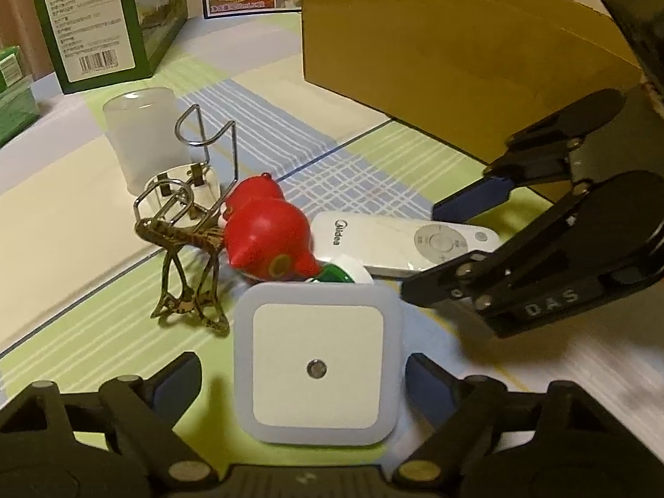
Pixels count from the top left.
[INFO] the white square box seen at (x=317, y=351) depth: 15cm
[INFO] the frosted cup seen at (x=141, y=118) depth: 23cm
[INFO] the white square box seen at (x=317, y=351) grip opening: 6cm
